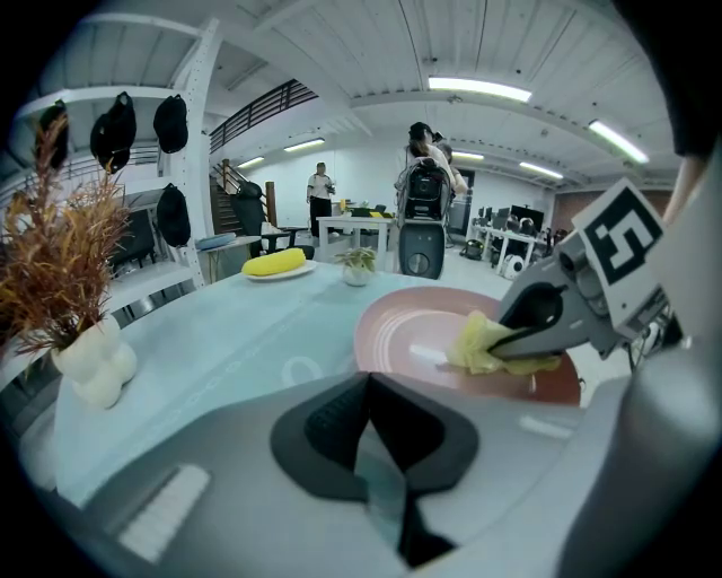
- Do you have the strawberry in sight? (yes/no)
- no
- Does point 478,211 or the cloth sit farther from the camera?
- point 478,211
- Assess if point 431,299 is at a larger distance from the camera than point 284,163. (yes/no)
- no
- Where in the image do you see a plate, and how far from the camera (in centimeters)?
- 412,321, 23.3 centimetres
